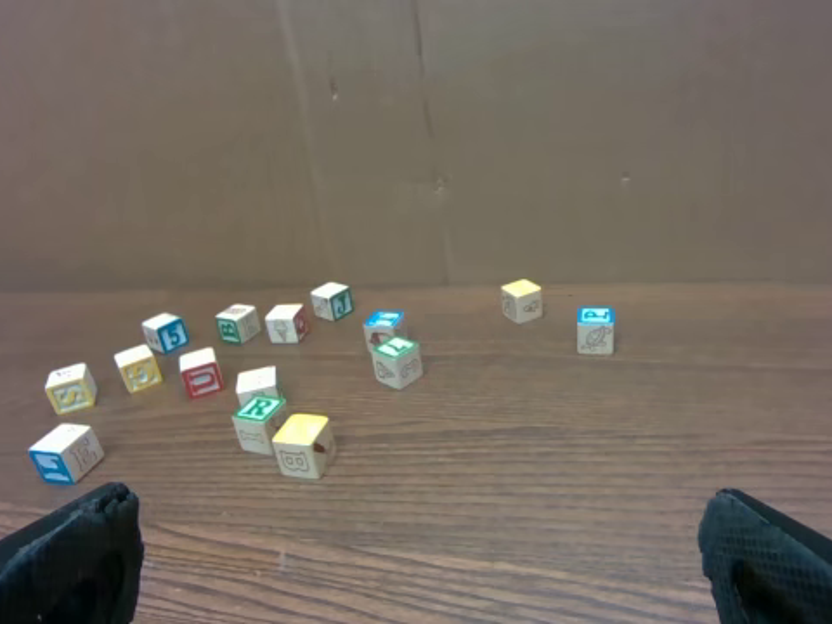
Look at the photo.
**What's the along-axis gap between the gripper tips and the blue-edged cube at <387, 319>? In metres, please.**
About 0.395 metres, forward only.

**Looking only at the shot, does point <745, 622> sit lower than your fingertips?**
Yes.

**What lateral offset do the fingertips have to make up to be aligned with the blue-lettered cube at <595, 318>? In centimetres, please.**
My estimate is 13.4 centimetres right.

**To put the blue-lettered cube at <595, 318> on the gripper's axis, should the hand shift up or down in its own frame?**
Move down.

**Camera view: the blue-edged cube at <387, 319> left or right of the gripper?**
The blue-edged cube at <387, 319>? left.

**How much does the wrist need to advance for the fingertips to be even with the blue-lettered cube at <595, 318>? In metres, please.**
Approximately 0.359 metres.

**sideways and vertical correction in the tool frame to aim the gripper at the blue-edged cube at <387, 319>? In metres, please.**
Shift 0.045 metres left and 0.152 metres down.

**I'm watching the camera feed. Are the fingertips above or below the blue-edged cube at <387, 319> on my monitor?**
In the photo, the fingertips are below the blue-edged cube at <387, 319>.

